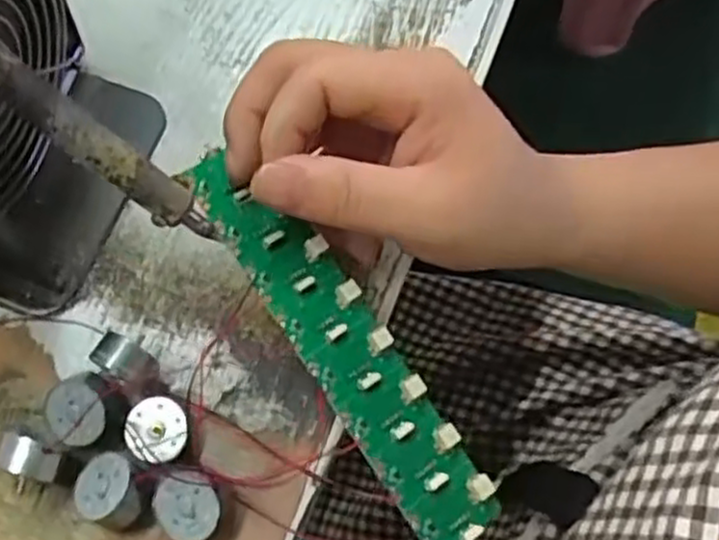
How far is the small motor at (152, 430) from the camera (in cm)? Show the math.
Opposite edges: (156, 395), (156, 465)
True span ≈ 2.5 cm
Span in pixels = 465 − 395 = 70 px
Focal length ≈ 750 px
Depth = focal length × true span ÷ span in pixels = 750 × 2.5 ÷ 70 = 26.8 cm
